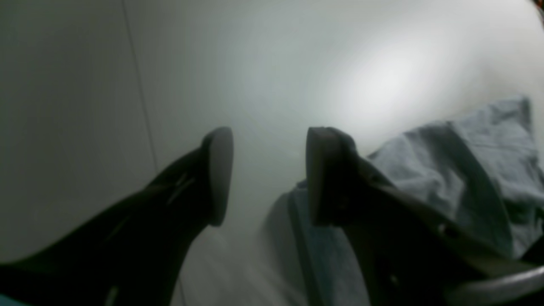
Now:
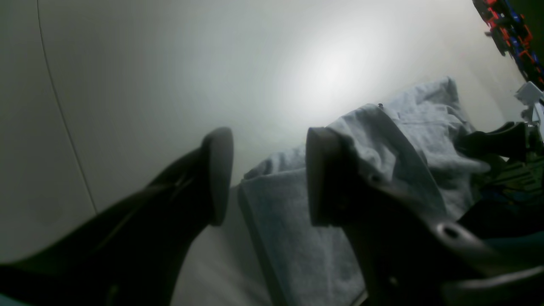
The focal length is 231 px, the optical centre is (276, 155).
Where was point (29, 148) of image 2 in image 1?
[116, 138]
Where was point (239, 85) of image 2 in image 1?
[300, 92]
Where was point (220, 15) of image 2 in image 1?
[287, 23]
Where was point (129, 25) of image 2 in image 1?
[205, 31]
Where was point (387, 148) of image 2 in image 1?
[454, 172]
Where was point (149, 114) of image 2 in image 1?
[215, 115]
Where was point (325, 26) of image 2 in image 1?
[393, 35]
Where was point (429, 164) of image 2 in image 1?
[503, 194]
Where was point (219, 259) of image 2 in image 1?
[266, 262]
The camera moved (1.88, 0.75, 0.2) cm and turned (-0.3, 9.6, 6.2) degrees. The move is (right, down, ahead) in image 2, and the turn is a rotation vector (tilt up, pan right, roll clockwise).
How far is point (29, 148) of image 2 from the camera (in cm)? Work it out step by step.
In image 1: (116, 138)
Lens distortion: too large to triangulate
Depth by eye ≈ 19.3 cm
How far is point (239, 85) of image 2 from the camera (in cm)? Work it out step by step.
In image 1: (300, 92)
Lens distortion: small
Corrected for the turn = (300, 92) rotated by (0.3, -9.6, -6.2) degrees = (254, 91)
Parallax in x = 254 - 239 = 15 px
Pixels from centre = 254 - 276 = -22 px
Depth = (focal length × move right - pixels from centre × move ahead) / parallax = (231 × 1.88 - (-22) × 0.2) / 15 = (434.28 - (-4.4)) / 15 = 438.68 / 15 = 29.2 cm
